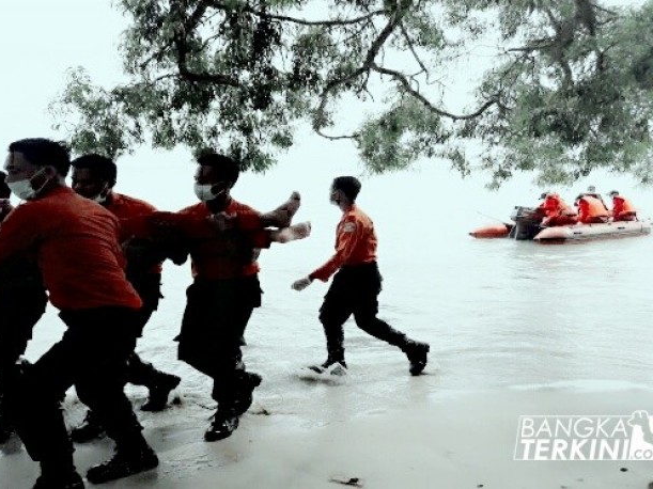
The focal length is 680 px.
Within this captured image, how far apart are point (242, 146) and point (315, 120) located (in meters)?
1.04

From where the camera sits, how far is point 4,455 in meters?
4.07

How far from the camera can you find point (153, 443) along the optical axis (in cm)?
426

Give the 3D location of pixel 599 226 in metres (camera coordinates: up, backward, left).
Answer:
(0.55, -21.47, -8.46)

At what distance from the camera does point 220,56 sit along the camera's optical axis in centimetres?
503

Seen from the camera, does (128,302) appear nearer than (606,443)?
Yes

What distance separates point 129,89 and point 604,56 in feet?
11.7

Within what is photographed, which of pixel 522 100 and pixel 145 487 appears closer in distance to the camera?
pixel 145 487

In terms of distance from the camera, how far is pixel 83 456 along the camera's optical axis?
4.04 meters

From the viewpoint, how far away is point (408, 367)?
642 centimetres

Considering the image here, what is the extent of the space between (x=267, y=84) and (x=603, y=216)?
19626 millimetres

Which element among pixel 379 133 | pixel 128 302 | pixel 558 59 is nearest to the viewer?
pixel 128 302

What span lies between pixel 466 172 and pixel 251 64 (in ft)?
10.7

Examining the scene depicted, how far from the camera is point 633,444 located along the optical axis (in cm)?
417

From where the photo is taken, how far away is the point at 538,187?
6.40 m

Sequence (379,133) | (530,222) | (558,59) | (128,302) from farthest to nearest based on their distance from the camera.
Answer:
(530,222)
(379,133)
(558,59)
(128,302)

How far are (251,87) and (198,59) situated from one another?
0.48 metres

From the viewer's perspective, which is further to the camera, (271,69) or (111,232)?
(271,69)

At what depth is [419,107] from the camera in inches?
282

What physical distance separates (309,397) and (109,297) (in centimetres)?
265

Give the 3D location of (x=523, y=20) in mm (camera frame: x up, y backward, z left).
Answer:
(1947, -5968, -1706)

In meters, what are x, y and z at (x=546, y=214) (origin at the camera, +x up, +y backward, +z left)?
(0.99, -22.31, -7.13)

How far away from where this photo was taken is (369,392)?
555cm
